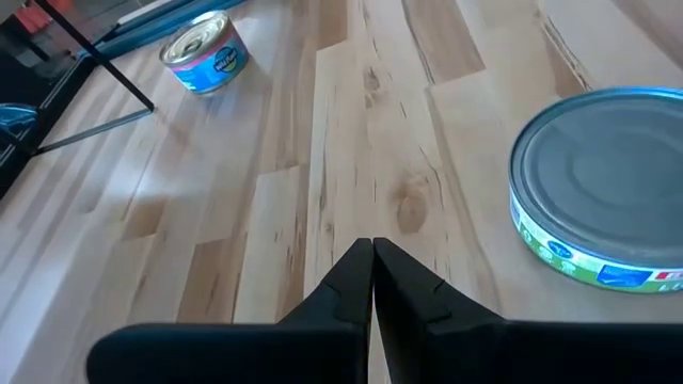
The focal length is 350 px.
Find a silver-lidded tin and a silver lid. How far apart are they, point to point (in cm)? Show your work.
Silver-lidded tin: at (205, 54), depth: about 33.9 cm
Silver lid: at (596, 161), depth: about 14.1 cm
Offset in the image plane: about 27.1 cm
Depth offset = 33.9 - 14.1 = 19.8 cm
Straight-line distance = sqrt(offset in the image plane^2 + depth offset^2) = sqrt(27.1^2 + 19.8^2) = 33.6 cm
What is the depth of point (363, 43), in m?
0.314
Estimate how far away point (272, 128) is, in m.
0.290
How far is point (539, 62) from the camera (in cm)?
22.4
